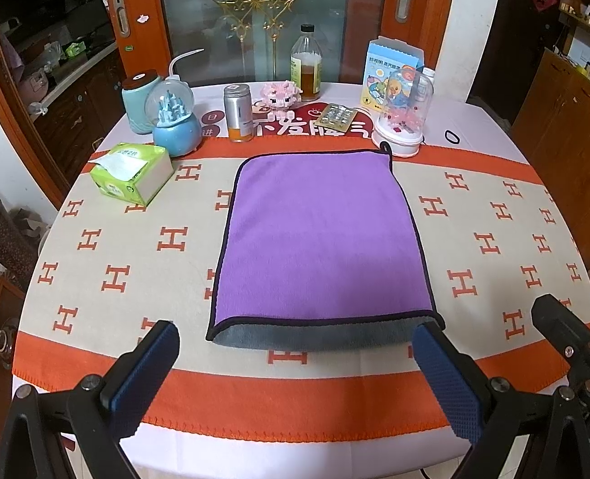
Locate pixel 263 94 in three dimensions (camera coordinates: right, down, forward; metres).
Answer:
(-0.068, -0.314, 0.545)

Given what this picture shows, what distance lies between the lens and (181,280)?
36.0 centimetres

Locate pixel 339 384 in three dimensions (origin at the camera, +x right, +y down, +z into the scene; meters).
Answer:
(0.051, 0.167, 0.289)

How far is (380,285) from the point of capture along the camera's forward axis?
358mm

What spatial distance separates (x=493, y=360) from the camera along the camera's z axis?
0.293 m

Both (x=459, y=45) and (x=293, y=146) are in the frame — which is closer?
(x=293, y=146)

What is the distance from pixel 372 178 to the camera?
0.467 m

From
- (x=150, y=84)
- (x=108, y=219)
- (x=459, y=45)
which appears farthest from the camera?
(x=459, y=45)

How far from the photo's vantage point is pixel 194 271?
368mm

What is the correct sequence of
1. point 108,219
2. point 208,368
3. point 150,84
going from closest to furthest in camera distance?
point 208,368 → point 108,219 → point 150,84

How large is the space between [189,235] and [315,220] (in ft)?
0.630

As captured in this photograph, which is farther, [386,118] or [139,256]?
[386,118]

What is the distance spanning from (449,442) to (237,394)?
270 mm

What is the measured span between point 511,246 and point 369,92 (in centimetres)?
47.7

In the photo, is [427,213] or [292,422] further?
[427,213]

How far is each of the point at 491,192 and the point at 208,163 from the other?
58.3cm

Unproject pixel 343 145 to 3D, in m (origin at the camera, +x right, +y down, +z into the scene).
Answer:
(0.097, -0.188, 0.532)

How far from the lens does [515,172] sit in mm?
533

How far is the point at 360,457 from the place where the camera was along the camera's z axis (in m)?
0.237

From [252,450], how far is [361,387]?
0.478ft

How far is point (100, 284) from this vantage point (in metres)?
0.349

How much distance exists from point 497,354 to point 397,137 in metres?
0.420

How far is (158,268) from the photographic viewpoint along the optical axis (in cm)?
36.9
